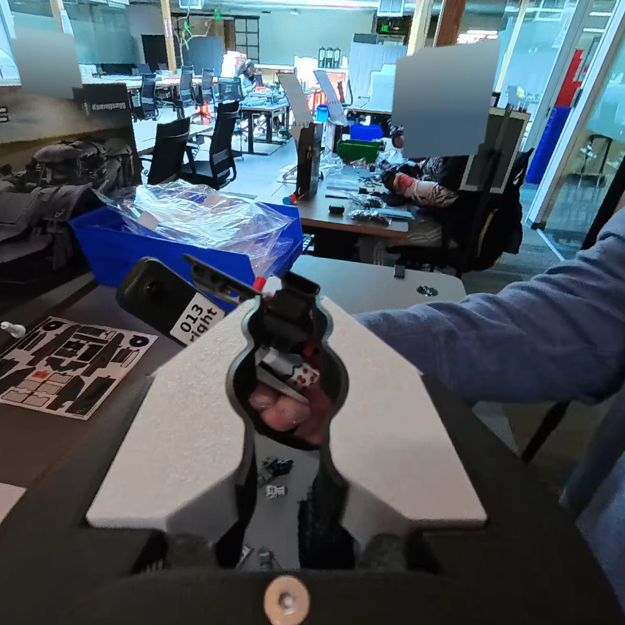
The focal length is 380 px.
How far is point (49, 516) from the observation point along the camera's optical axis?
58 millimetres

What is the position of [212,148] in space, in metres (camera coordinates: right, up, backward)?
(-0.824, 1.323, -3.140)

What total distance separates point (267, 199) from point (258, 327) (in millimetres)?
1943

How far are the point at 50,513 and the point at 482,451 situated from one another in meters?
0.079

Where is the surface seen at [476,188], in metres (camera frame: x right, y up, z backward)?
(0.689, 0.517, -1.699)

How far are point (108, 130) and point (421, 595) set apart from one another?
2.336 feet

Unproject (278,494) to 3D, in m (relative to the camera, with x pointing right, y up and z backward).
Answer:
(-0.030, -0.156, -0.309)

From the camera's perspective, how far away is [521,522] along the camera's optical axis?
6.2 cm

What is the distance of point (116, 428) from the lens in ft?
0.248

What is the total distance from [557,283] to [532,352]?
6.4 cm

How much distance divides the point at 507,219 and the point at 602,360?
2031 mm

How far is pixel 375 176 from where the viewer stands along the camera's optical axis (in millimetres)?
2513

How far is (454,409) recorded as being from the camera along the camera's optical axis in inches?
3.34

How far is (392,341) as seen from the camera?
0.305 metres

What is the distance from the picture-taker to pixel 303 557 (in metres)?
0.256

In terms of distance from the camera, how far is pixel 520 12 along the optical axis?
5.216 meters

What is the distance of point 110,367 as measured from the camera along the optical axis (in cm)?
42.5

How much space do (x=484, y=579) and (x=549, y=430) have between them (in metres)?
1.190
